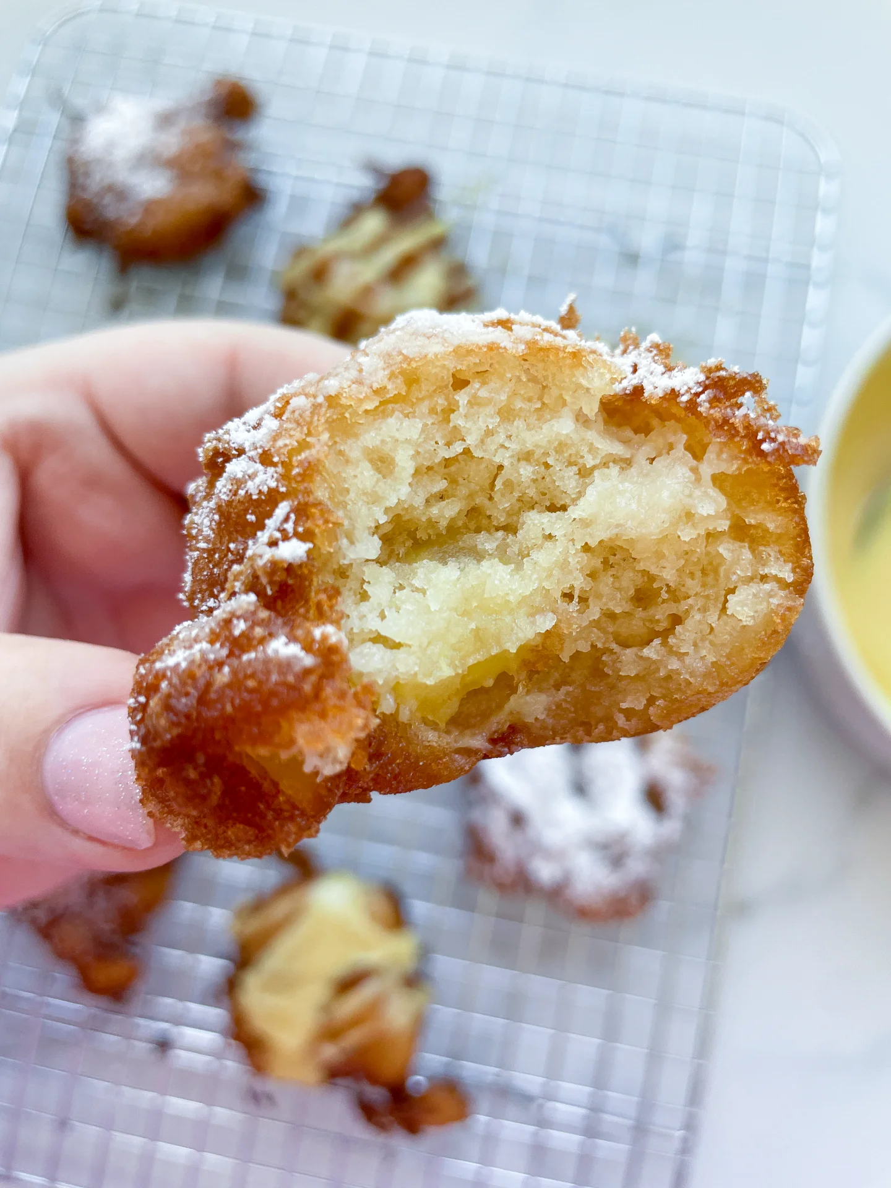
Q1. If you measured the fried dough piece @ (463, 568) with a tape, what would you get along its longest side? Reply in plain English.
A1. The physical length of the fried dough piece @ (463, 568) comes to roughly 2.4 inches.

Q2. The fried dough piece @ (463, 568) — depth? Reply in plain English.
A2. From the lens, the fried dough piece @ (463, 568) is about 5.1 inches away.

